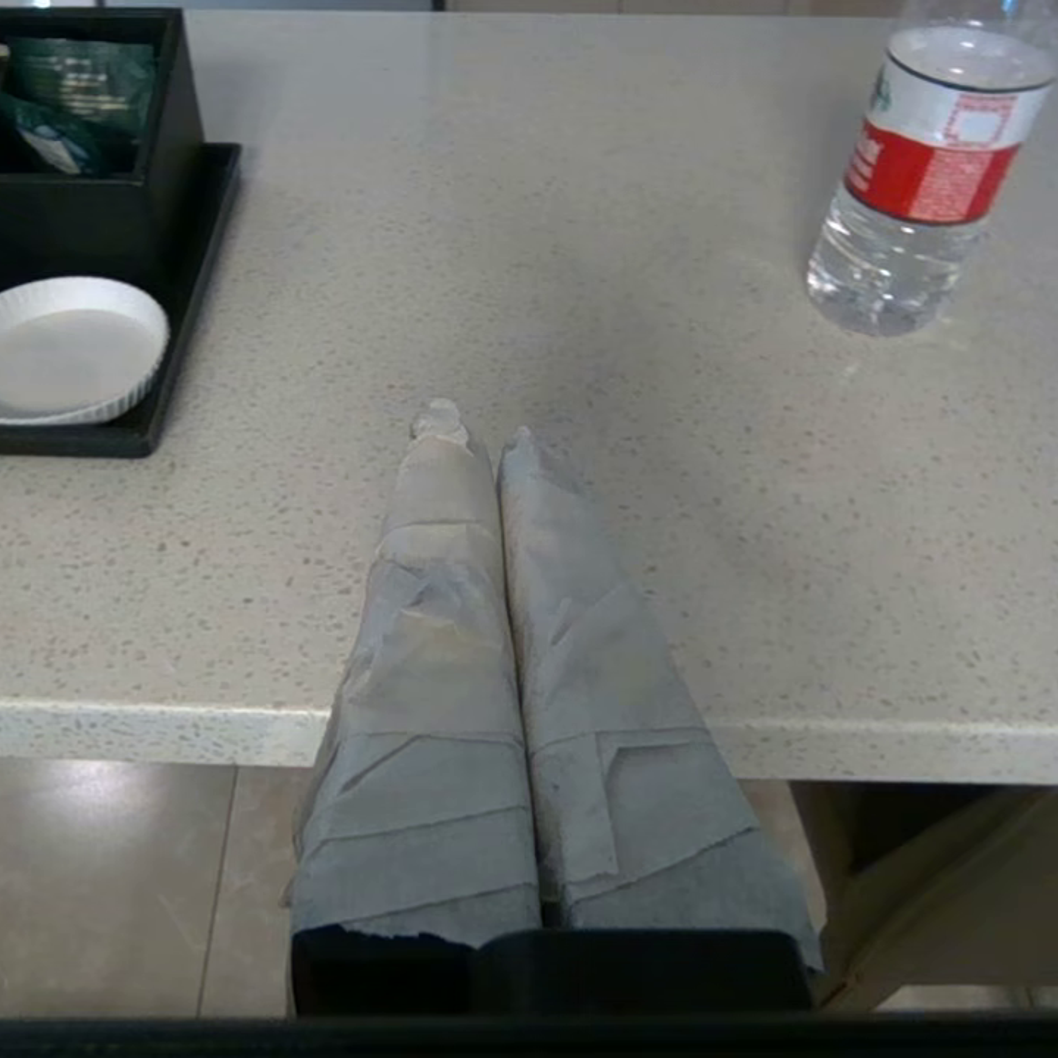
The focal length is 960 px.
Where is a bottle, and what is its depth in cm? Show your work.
Location: (966, 78)
Edge pixels: (863, 129), (1002, 179)
Apparent span = √((1002 − 863)² + (179 − 129)²) = 148 px
Actual span ≈ 6.0 cm
Depth = focal length × actual span / apparent span = 960 × 6.0 / 148 = 38.9 cm
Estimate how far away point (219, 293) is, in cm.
47.2
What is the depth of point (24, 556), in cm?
36.9
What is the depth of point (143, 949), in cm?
97.6
